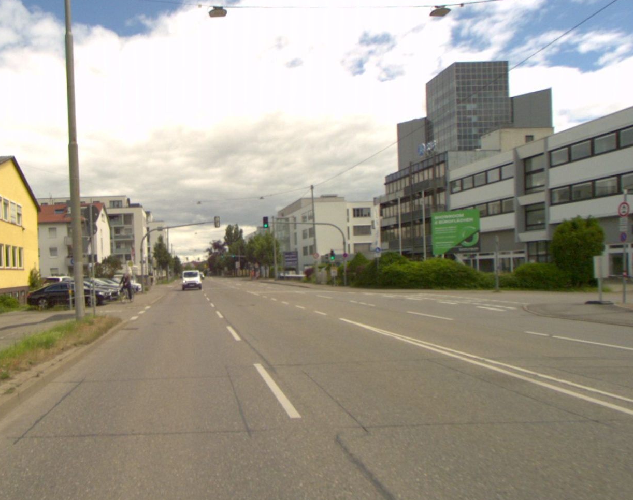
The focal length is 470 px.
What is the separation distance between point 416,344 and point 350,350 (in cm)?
159

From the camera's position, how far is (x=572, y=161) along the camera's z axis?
1955 inches

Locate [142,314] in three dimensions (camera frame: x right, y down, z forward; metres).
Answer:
(-7.58, 2.82, 19.23)

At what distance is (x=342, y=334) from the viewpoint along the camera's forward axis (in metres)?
12.3

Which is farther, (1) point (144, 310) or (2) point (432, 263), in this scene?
(2) point (432, 263)

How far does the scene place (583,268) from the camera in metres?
34.4

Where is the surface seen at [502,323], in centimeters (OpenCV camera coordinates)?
(507, 221, 1566)

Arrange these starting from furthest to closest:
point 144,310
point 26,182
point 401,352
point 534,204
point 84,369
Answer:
point 534,204
point 26,182
point 144,310
point 401,352
point 84,369

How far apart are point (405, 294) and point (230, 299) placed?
35.2 feet

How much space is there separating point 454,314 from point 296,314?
5.49 m

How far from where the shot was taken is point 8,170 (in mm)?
29308

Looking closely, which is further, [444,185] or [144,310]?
[444,185]

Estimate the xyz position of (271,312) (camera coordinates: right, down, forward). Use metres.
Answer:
(-1.91, 2.45, 18.44)

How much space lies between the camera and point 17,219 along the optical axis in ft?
102

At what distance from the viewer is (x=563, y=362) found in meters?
9.34

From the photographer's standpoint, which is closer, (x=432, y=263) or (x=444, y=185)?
(x=432, y=263)

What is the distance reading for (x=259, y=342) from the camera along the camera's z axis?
10.9 m

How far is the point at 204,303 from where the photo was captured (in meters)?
24.9

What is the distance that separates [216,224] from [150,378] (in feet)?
113

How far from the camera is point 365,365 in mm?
8428

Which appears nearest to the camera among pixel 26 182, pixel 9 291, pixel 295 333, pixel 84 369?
pixel 84 369

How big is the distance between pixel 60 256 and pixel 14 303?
3269 centimetres

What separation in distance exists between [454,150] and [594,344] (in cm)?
5755
